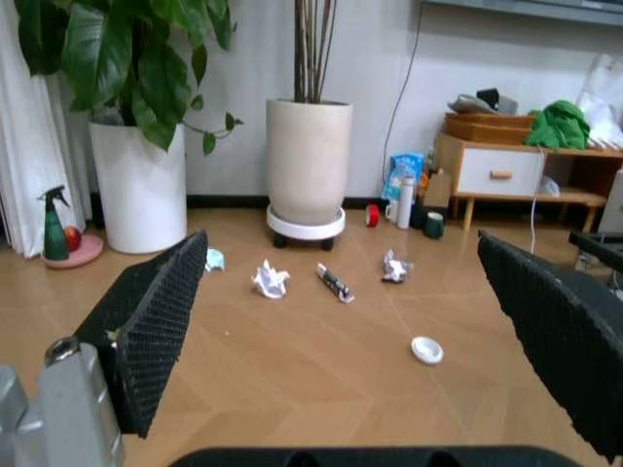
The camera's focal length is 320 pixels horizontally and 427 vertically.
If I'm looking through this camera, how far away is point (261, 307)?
1109mm, roughly.
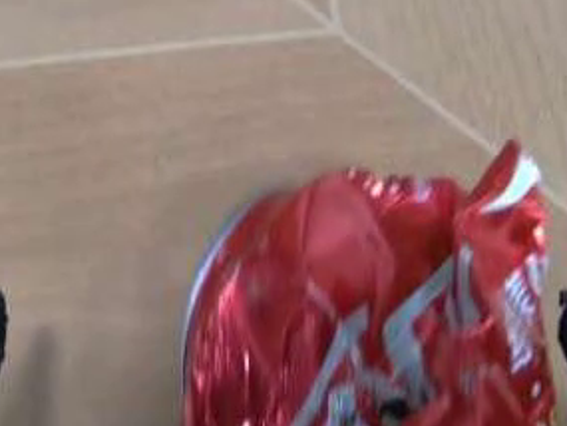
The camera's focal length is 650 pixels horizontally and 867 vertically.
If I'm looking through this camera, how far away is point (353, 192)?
114mm, roughly.
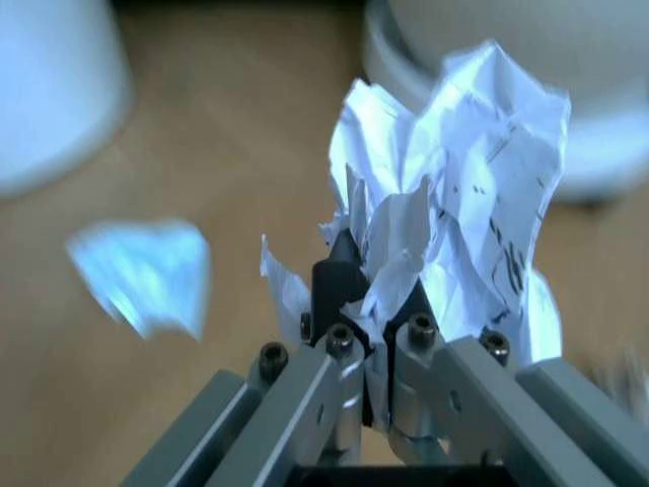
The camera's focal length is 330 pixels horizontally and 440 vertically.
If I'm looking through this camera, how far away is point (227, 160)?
487mm, roughly.
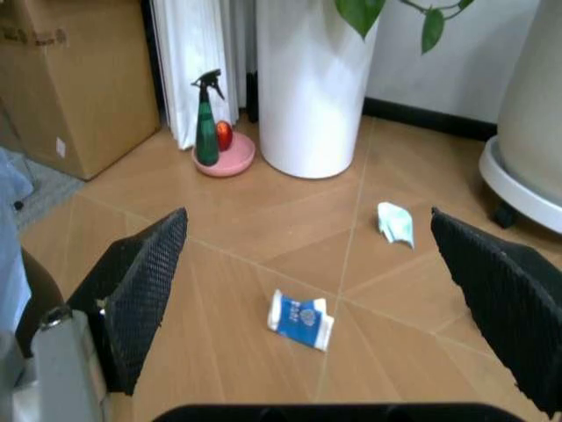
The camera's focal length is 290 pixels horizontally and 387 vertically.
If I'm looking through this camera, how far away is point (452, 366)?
541mm, roughly.
